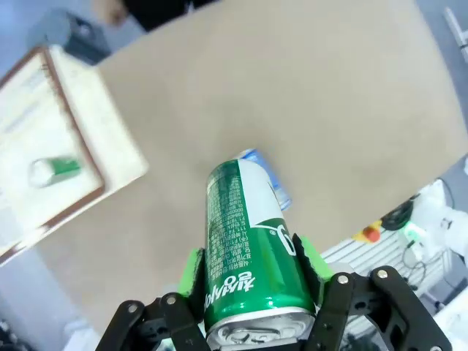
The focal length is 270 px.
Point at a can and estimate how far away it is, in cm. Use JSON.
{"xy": [259, 303], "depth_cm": 9.3}
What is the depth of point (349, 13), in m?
0.489
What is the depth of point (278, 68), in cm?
50.1
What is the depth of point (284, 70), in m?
0.503
